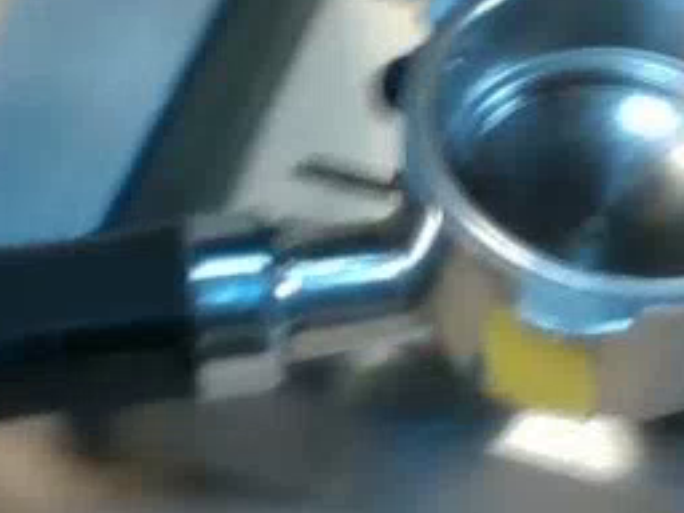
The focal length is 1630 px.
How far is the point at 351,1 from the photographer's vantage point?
1.168 ft

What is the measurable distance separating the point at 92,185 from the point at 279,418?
0.070 meters

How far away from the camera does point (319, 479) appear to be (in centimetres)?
33.7

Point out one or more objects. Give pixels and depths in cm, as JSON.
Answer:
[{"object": "round metal holder", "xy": [623, 175], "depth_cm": 27.1}]

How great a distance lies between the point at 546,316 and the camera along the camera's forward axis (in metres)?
0.238

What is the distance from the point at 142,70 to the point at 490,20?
124mm

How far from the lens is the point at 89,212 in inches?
13.70

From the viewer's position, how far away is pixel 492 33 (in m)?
0.265

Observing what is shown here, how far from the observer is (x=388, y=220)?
255mm

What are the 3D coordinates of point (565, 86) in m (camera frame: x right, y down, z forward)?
(0.038, -0.029, 0.274)

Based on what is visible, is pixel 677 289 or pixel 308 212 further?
pixel 308 212

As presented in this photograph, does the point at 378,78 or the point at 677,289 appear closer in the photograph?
the point at 677,289

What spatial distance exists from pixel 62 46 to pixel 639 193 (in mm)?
159

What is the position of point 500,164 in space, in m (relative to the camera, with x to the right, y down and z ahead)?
(0.026, -0.015, 0.271)

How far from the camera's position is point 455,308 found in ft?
0.830

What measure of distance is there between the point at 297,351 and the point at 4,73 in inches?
5.72

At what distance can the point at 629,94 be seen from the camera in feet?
0.896

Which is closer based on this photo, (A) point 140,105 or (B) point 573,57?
(B) point 573,57
